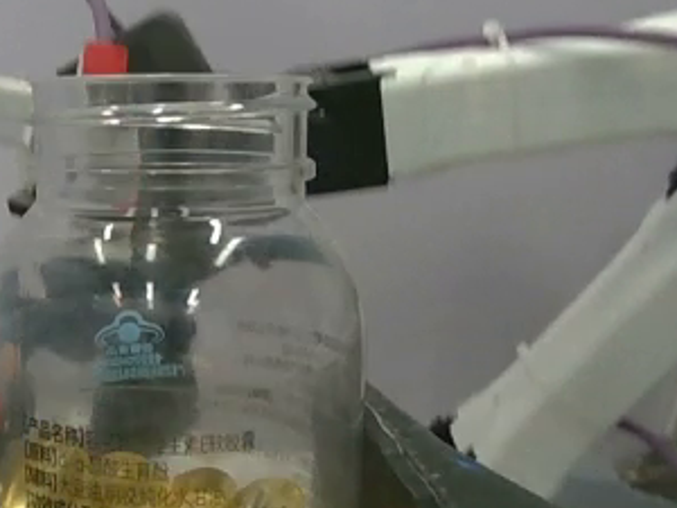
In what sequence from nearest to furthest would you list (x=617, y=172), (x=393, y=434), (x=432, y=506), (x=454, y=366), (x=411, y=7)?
(x=432, y=506) < (x=393, y=434) < (x=411, y=7) < (x=617, y=172) < (x=454, y=366)

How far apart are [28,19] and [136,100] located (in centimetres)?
70.5

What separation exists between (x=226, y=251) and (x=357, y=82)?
347 millimetres

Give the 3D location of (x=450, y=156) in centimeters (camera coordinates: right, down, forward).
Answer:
(5.4, -4.9, 46.3)

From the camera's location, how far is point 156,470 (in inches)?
3.77

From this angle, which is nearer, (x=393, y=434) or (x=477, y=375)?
(x=393, y=434)

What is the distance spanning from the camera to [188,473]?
0.318 ft

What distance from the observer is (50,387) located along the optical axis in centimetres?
9.7

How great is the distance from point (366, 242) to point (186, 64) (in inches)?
15.60

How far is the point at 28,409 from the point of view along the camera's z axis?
0.098 metres

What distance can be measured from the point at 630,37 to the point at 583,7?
0.996 ft

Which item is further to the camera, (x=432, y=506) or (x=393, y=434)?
(x=393, y=434)

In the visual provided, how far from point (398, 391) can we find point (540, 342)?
33.7 cm

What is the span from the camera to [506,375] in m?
0.550

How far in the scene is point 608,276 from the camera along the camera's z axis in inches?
20.63

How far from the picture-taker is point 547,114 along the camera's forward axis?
465 millimetres

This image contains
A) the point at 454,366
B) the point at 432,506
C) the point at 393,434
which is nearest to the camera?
the point at 432,506

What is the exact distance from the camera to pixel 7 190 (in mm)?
777

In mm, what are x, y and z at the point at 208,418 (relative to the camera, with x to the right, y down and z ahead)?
(-15, 18, 98)

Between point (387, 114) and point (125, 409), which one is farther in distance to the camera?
point (387, 114)

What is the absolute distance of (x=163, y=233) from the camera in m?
0.101

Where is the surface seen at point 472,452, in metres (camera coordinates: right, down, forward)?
(0.077, 0.117, 0.539)
